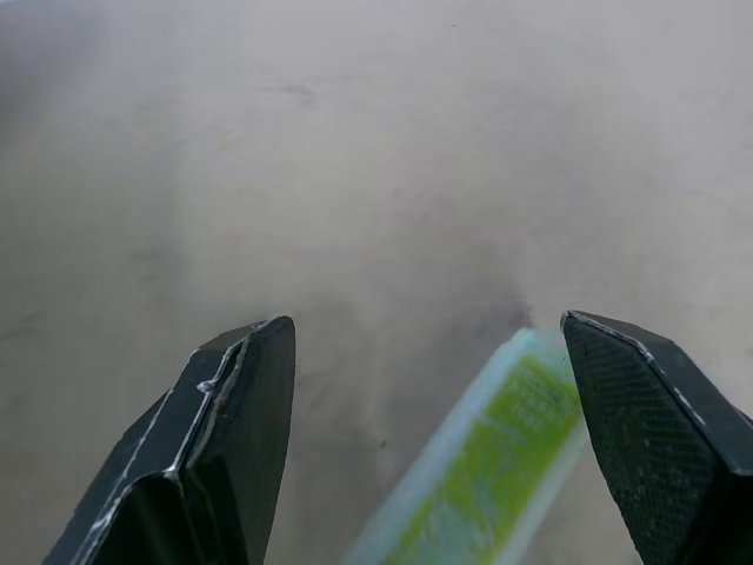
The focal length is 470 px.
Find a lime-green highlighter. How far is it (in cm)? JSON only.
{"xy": [494, 470], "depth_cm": 9.3}
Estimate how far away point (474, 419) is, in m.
0.10
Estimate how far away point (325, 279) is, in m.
0.11
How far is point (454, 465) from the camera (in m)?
0.09
